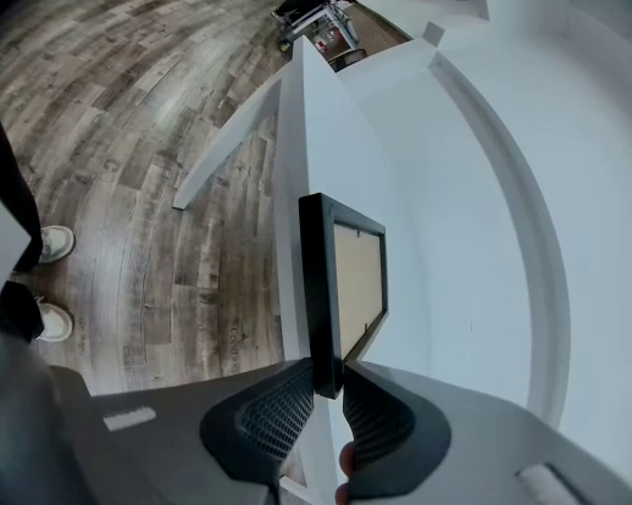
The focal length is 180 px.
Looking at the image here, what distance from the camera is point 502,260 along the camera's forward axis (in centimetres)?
67.0

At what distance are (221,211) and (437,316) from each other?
4.048 ft

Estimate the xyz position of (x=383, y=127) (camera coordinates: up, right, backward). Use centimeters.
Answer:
(104.1, 52.8, -131.7)

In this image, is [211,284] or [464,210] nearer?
[211,284]

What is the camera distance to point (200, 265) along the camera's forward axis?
722 millimetres

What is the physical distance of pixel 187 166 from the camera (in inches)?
29.36

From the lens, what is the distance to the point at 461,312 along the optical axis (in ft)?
2.454

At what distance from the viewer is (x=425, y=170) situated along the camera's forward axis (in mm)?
1039

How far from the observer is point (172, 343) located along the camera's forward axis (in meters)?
0.552

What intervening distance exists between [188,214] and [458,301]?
135.8cm

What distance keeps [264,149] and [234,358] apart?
1.244m

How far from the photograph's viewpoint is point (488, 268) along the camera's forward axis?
708 mm

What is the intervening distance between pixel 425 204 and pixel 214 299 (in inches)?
48.64

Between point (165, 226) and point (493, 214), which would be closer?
point (165, 226)

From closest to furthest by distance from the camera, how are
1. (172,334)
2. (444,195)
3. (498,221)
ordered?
(172,334) < (498,221) < (444,195)

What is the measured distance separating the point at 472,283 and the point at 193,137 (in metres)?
1.605

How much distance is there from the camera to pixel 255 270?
36.72 inches

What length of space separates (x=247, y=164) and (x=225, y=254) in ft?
1.875

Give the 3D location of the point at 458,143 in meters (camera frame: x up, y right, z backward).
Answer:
(0.743, 0.898, -0.920)

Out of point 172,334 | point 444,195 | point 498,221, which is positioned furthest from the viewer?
point 444,195

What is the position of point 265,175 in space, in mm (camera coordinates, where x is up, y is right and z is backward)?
(490, -322, -1126)

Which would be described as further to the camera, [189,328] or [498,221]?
[498,221]

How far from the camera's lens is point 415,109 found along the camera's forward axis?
116.6 centimetres
